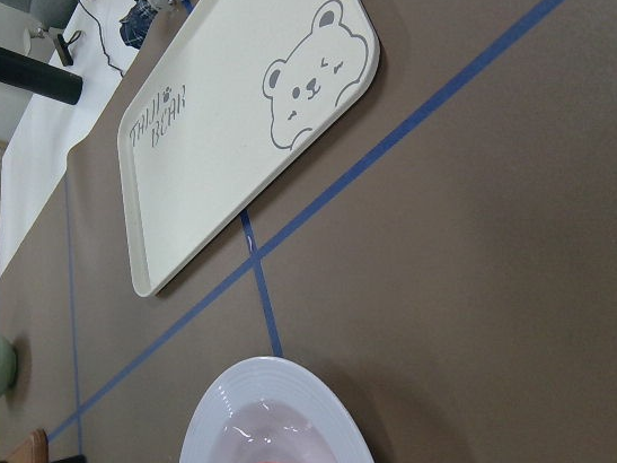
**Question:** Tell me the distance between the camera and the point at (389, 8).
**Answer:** 38.2 centimetres

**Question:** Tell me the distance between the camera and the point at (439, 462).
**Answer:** 29.4 centimetres

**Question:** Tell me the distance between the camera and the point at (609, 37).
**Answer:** 26.5 centimetres

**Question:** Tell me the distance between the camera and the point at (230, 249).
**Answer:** 48.2 centimetres

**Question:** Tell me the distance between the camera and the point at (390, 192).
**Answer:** 35.3 centimetres

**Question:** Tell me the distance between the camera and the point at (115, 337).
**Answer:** 63.1 centimetres

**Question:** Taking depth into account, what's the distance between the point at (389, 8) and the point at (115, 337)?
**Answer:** 48.1 centimetres

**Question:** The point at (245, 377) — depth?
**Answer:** 37.7 centimetres

